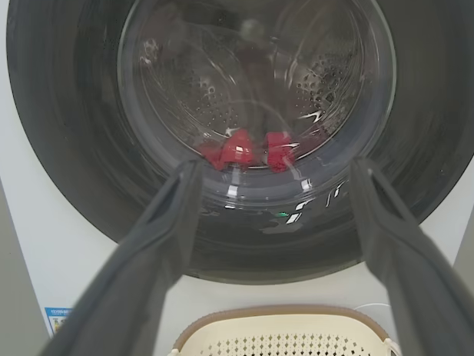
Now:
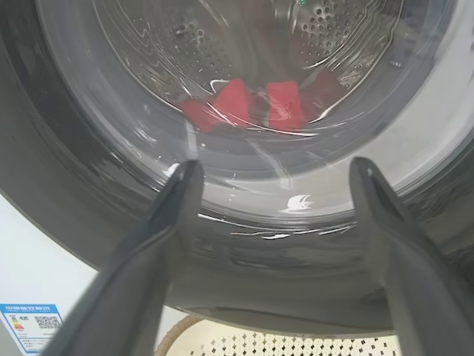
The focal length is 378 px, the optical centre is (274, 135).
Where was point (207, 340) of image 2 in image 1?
[214, 341]
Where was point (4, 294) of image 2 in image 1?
[54, 298]
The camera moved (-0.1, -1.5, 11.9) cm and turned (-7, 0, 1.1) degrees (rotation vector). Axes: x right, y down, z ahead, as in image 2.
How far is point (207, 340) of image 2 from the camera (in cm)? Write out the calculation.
Match in image 1: (214, 341)
Lens distortion: small
With the camera's turn undone = (214, 341) rotated by (7, 0, -1.1) degrees = (221, 286)
Disparity in y = 286 − 340 = -54 px
Pixels from centre = 286 − 135 = 151 px
Depth = (focal length × move down − pixels from centre × move ahead) / disparity = (378 × (-1.5) − 151 × 11.9) / (-54) = (-567 − 1796.9) / (-54) = -2363.9 / (-54) = 43.8 cm
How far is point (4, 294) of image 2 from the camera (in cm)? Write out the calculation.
Match in image 1: (54, 298)
Lens distortion: too large to triangulate
Depth by eye ≈ 40.7 cm
